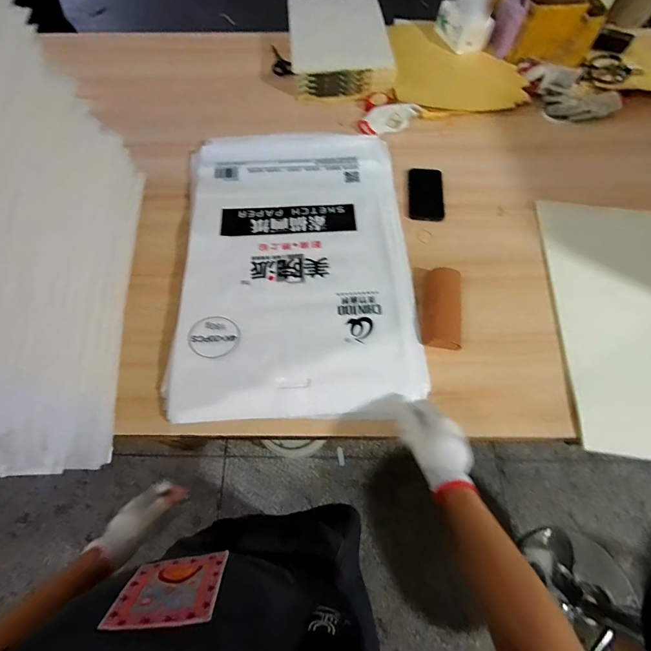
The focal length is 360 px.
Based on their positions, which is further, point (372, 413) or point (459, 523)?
point (372, 413)

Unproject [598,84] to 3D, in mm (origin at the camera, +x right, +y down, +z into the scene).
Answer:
(720, -640, 965)

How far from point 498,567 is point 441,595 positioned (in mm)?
966

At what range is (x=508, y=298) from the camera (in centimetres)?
71.2

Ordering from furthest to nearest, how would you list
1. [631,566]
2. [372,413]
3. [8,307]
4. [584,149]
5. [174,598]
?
[631,566]
[584,149]
[372,413]
[8,307]
[174,598]

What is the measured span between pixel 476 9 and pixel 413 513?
151.4 centimetres

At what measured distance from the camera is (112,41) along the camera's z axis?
103.6 cm

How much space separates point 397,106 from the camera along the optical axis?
87.8cm

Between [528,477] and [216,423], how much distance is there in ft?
3.939

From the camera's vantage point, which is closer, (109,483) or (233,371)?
(233,371)

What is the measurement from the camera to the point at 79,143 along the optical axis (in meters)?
0.599

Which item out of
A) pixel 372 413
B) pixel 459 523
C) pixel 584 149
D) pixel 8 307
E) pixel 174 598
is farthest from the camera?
pixel 584 149

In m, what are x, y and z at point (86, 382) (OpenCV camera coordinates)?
(-0.352, 0.082, 0.519)

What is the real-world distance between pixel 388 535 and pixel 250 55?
1.575 meters

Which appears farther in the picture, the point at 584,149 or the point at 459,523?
the point at 584,149

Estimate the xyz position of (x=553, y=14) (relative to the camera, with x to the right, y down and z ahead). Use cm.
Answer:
(55.3, -76.1, 87.3)

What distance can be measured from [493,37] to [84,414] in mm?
1353

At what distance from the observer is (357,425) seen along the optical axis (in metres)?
0.587

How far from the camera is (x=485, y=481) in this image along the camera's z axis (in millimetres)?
1324

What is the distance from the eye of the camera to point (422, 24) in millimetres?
1044

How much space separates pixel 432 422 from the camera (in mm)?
537

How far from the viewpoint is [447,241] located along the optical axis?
0.762 m

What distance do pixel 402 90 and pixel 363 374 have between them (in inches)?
30.72
